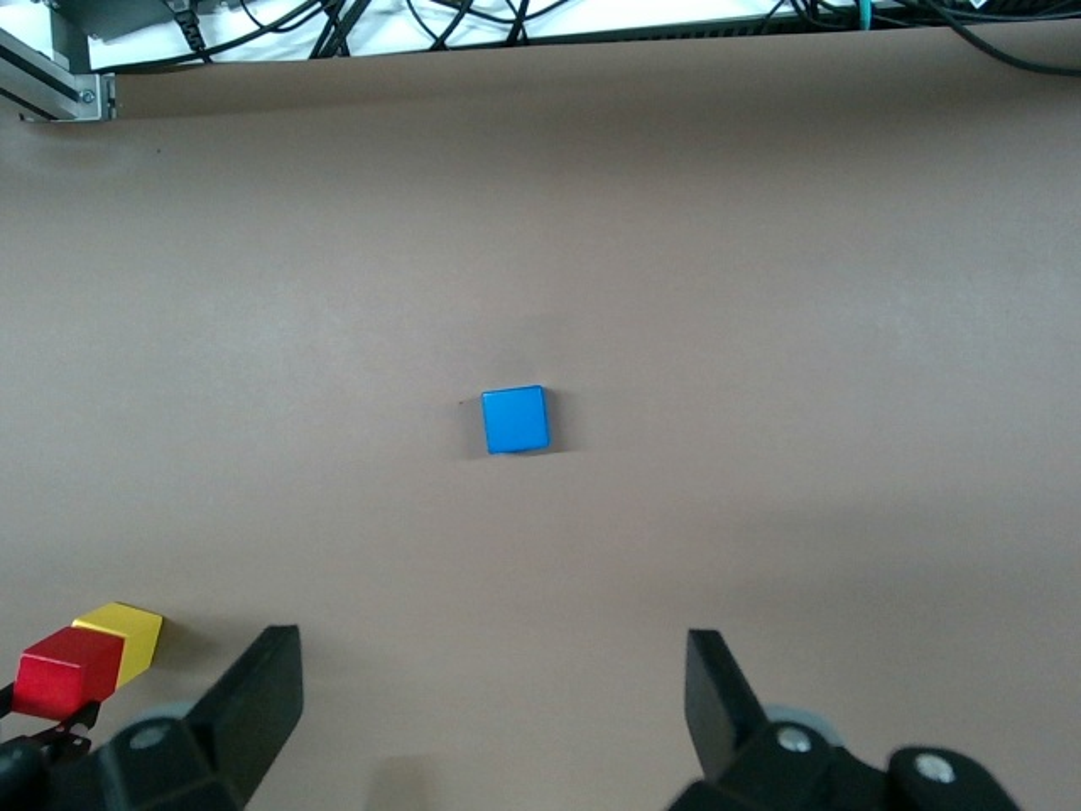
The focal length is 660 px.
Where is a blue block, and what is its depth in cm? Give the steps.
Pixel: (516, 421)
Opposite edges: (513, 387), (519, 454)
Apparent size = √((519 − 513)² + (454 − 387)²) = 67 px
Actual size ≈ 5.4 cm
Depth = focal length × actual size ÷ apparent size = 660 × 5.4 ÷ 67 = 53.2 cm
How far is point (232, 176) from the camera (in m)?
0.578
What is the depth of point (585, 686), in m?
0.573
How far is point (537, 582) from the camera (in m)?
0.573
